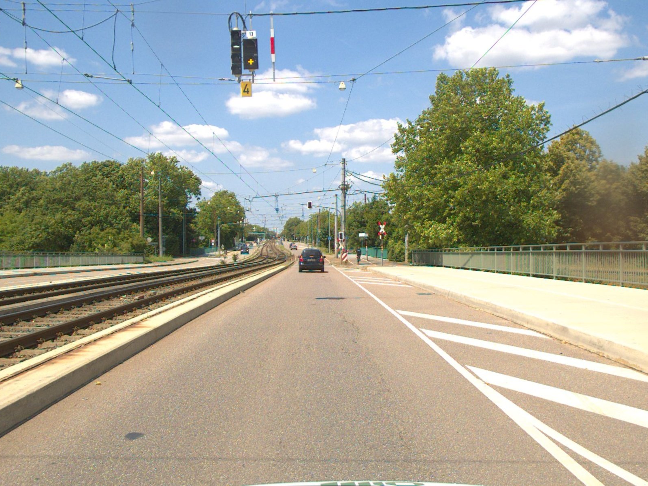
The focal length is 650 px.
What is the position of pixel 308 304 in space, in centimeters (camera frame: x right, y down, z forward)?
(-41, 150, 1667)

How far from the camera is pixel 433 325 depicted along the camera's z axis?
12475mm

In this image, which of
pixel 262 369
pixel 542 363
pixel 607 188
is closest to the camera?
pixel 262 369

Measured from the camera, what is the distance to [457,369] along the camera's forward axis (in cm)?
793

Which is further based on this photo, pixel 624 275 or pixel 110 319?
pixel 624 275

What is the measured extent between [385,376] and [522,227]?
39679 millimetres

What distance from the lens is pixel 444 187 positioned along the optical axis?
45907mm

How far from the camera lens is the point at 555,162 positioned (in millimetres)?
61270

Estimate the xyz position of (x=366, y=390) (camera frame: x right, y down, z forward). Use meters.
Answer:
(0.46, 1.48, 6.93)

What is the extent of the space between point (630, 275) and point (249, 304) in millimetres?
10444

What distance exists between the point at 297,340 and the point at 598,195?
53.1m

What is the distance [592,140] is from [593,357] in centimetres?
5711

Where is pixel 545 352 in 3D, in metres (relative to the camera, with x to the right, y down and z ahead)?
(3.18, 1.49, 9.32)

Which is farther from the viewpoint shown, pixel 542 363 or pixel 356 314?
pixel 356 314

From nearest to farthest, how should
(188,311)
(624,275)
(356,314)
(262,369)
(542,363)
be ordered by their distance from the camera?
(262,369) < (542,363) < (188,311) < (356,314) < (624,275)

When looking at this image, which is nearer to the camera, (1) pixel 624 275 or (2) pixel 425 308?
(2) pixel 425 308

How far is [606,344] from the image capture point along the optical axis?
30.3 feet

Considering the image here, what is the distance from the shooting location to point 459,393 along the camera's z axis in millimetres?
6734

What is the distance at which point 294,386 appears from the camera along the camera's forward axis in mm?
7040

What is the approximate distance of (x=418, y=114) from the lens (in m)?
51.1

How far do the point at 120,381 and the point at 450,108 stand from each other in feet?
138

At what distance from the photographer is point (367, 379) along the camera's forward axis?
7.42m

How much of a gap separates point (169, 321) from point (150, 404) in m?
4.96
